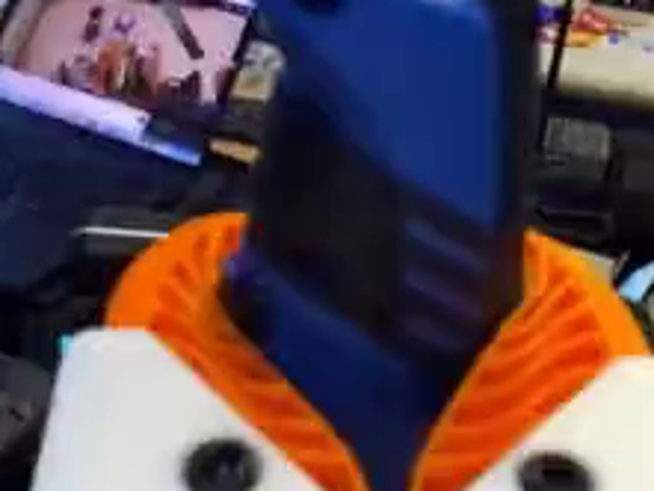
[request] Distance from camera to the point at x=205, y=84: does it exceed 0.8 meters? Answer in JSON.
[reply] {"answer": true}
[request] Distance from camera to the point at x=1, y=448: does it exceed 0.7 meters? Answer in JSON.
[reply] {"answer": false}
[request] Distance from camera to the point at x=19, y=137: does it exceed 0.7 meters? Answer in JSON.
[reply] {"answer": true}
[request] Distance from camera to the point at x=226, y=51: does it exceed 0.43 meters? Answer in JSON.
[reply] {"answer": true}
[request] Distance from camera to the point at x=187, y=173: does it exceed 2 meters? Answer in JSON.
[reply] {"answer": false}
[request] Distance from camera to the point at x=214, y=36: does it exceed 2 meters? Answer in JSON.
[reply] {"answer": false}
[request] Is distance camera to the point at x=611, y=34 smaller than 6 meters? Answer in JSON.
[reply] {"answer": true}
